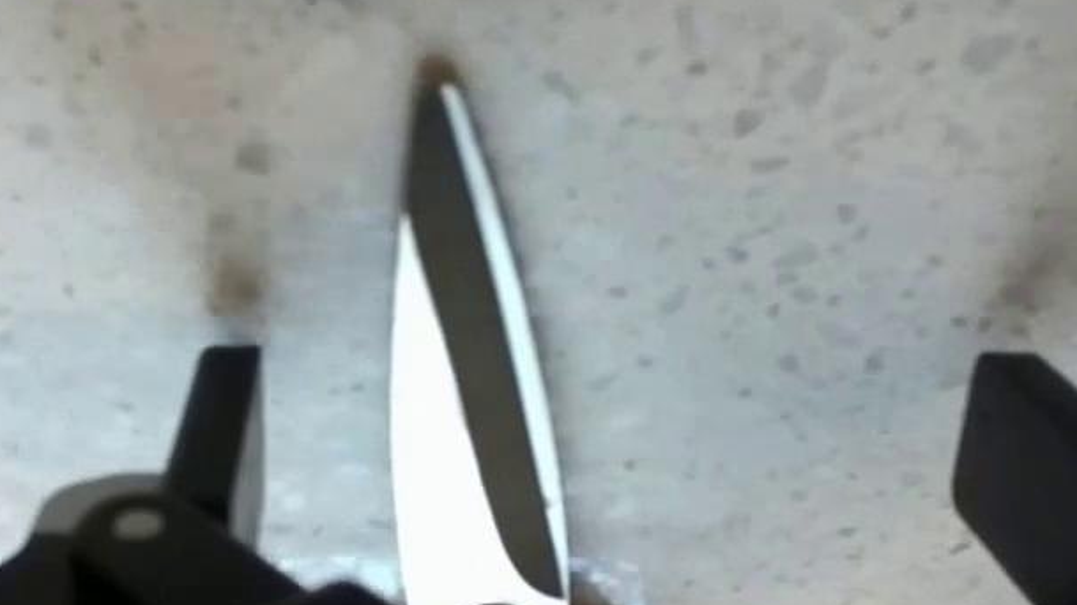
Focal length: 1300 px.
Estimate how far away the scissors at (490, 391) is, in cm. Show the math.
Actual size ≈ 2.0 cm
Edges: (389, 401), (546, 386)
Size in the image = √((546 − 389)² + (401 − 386)²) = 158 px
Distance = focal length × actual size / size in the image = 1300 × 2.0 / 158 = 16.5 cm
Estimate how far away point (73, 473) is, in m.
0.176
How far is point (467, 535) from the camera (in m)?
0.180
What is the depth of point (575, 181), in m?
0.142
